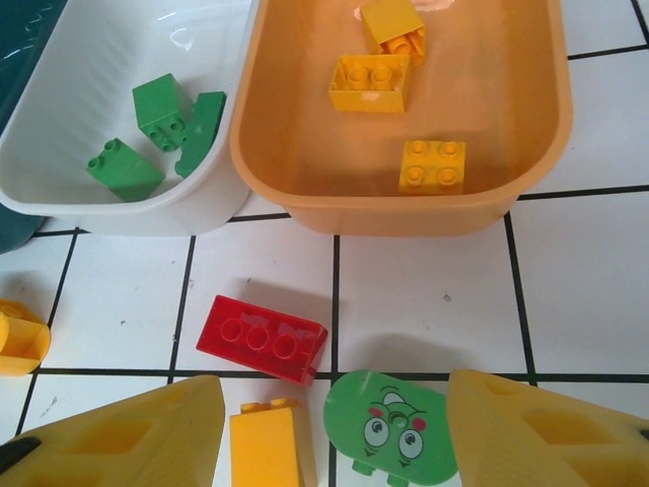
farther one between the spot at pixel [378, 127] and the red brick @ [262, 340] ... spot at pixel [378, 127]
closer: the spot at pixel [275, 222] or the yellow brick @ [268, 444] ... yellow brick @ [268, 444]
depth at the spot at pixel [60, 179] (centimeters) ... 28.6
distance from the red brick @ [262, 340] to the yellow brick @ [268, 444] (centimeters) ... 5.1
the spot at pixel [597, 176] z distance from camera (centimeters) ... 22.6
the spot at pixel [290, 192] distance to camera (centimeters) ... 26.1
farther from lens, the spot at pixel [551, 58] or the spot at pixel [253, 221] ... spot at pixel [253, 221]
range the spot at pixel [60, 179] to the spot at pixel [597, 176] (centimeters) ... 35.2
